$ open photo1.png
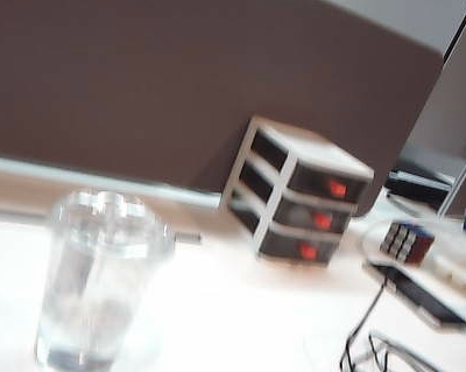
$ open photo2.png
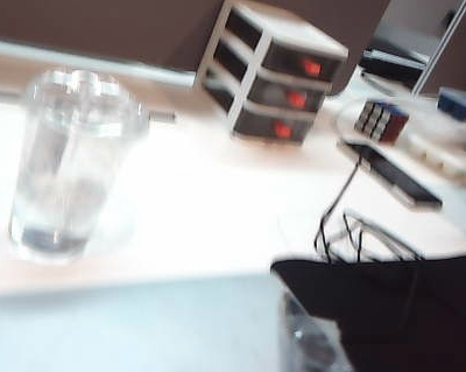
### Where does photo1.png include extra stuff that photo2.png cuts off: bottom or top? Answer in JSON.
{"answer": "top"}

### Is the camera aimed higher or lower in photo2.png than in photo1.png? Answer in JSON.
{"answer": "lower"}

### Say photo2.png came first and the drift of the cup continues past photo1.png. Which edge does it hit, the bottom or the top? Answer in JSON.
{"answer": "the bottom"}

